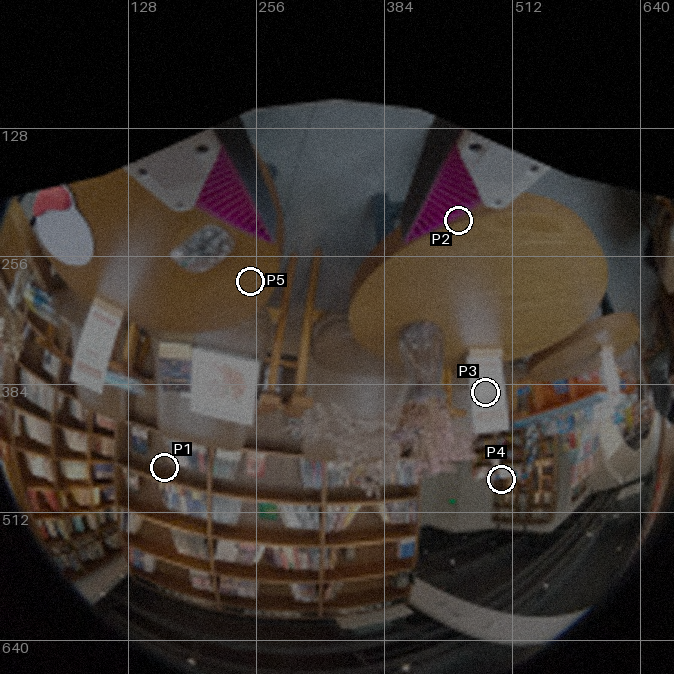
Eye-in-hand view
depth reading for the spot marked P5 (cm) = 41.7
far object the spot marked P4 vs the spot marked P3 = spot marked P4
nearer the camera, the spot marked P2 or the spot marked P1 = spot marked P2
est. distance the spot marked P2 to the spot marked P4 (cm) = 607.8
